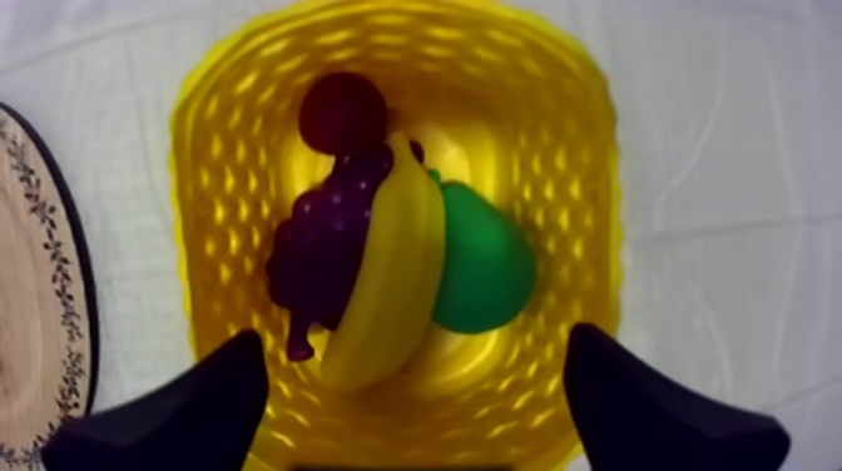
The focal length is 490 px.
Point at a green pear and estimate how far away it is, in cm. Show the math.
Position in the image: (489, 269)
Opposite edges: (482, 198), (484, 331)
Span in the image = √((484 - 482)² + (331 - 198)²) = 133 px
Physical span ≈ 7.0 cm
Depth = focal length × physical span / span in the image = 490 × 7.0 / 133 = 25.8 cm
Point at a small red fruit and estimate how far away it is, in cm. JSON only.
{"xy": [342, 112], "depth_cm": 23.1}
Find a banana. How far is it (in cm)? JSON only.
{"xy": [389, 269], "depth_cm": 21.0}
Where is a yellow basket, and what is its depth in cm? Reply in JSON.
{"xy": [201, 188], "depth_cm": 18.8}
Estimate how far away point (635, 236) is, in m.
0.302
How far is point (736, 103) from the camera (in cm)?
30.0
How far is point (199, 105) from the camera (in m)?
0.175
